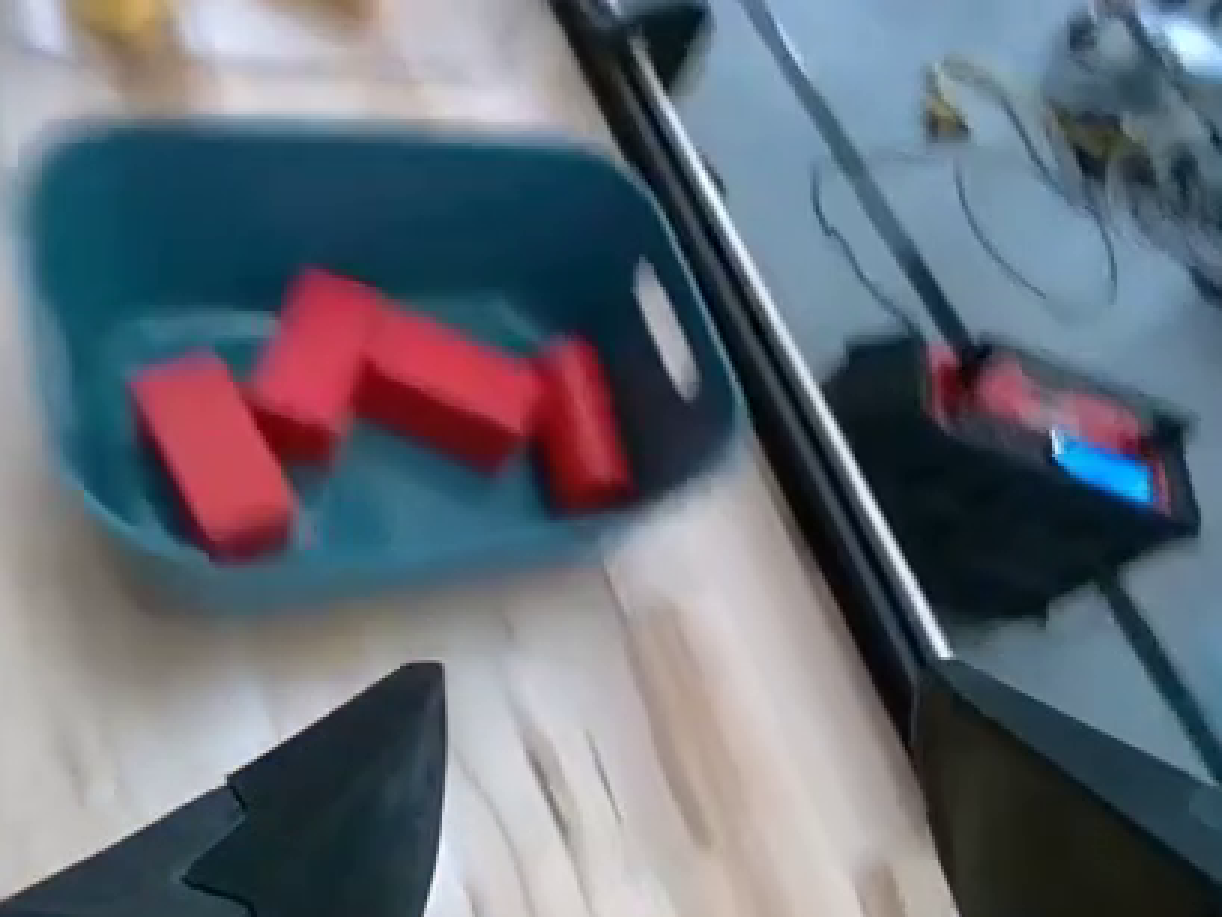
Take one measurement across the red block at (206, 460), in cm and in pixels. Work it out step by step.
Physical size ≈ 2.9 cm
Endpoints: (175, 477), (260, 433)
Apparent size = √((260 - 175)² + (477 - 433)²) = 96 px
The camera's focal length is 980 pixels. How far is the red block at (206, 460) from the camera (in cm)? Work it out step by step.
Depth = focal length · physical size / apparent size = 980 · 2.9 / 96 = 29.6 cm
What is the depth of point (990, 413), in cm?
121.1
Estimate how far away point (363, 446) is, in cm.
35.2
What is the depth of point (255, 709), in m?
0.301
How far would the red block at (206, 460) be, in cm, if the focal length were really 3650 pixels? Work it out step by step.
Depth = focal length · physical size / apparent size = 3650 · 2.9 / 96 = 110.3 cm
